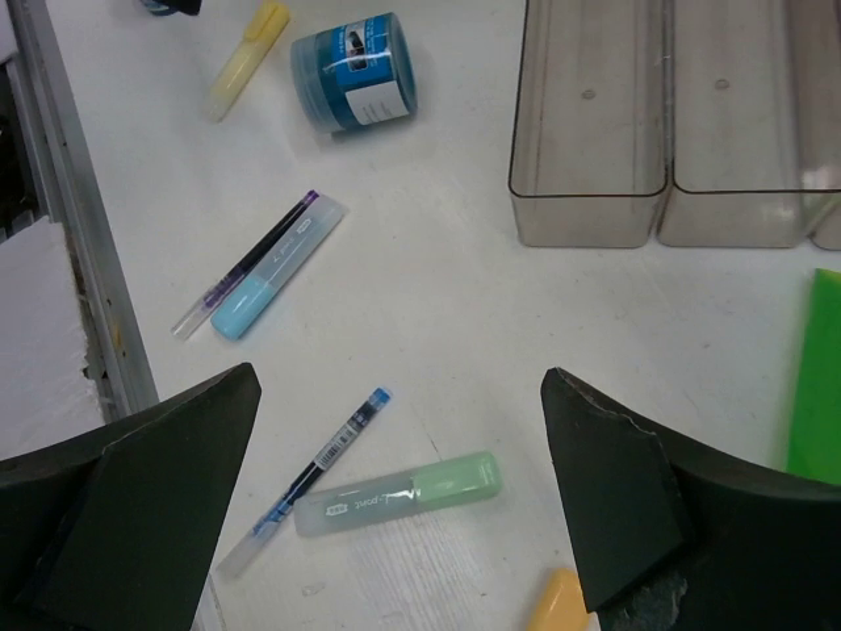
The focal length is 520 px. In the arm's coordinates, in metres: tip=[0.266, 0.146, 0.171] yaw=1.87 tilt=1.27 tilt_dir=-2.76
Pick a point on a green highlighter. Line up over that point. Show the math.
Green highlighter: pixel (394, 496)
Spot straight below the gripper: (472, 451)
Error right in the picture ≈ -0.041 m
Error up in the picture ≈ -0.025 m
Picture right, in the arm's axes = (cos(yaw), sin(yaw)) = (cos(1.87), sin(1.87)) = (-0.295, 0.956)
Picture up, in the arm's axes = (-sin(yaw), cos(yaw)) = (-0.956, -0.295)
Move = error right × picture right + error up × picture up = -0.041 × (-0.295, 0.956) + (-0.025) × (-0.956, -0.295) = (0.036, -0.032) m
Target = tip + move = (0.266, 0.146) + (0.036, -0.032) = (0.302, 0.114) m
Distance to move = √(0.036² + (-0.032)²) = 0.048 m
Lined up already (within 0.02 m)? 0.048 ≥ 0.02, so no
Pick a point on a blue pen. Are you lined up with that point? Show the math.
Blue pen: pixel (322, 460)
Spot straight below the gripper: (472, 451)
Error right in the picture ≈ -0.088 m
Error up in the picture ≈ -0.005 m
Picture right, in the arm's axes = (cos(yaw), sin(yaw)) = (cos(1.87), sin(1.87)) = (-0.295, 0.956)
Picture up, in the arm's axes = (-sin(yaw), cos(yaw)) = (-0.956, -0.295)
Move = error right × picture right + error up × picture up = -0.088 × (-0.295, 0.956) + (-0.005) × (-0.956, -0.295) = (0.031, -0.083) m
Target = tip + move = (0.266, 0.146) + (0.031, -0.083) = (0.297, 0.063) m
Distance to move = √(0.031² + (-0.083)²) = 0.089 m
Lined up (within 0.02 m)? 0.089 ≥ 0.02, so no
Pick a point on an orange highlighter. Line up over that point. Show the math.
Orange highlighter: pixel (559, 605)
Spot straight below the gripper: (472, 451)
Error right in the picture ≈ 0.042 m
Error up in the picture ≈ -0.075 m
Picture right, in the arm's axes = (cos(yaw), sin(yaw)) = (cos(1.87), sin(1.87)) = (-0.295, 0.956)
Picture up, in the arm's axes = (-sin(yaw), cos(yaw)) = (-0.956, -0.295)
Move = error right × picture right + error up × picture up = 0.042 × (-0.295, 0.956) + (-0.075) × (-0.956, -0.295) = (0.059, 0.062) m
Target = tip + move = (0.266, 0.146) + (0.059, 0.062) = (0.325, 0.208) m
Distance to move = √(0.059² + 0.062²) = 0.086 m
Lined up already (within 0.02 m)? 0.086 ≥ 0.02, so no
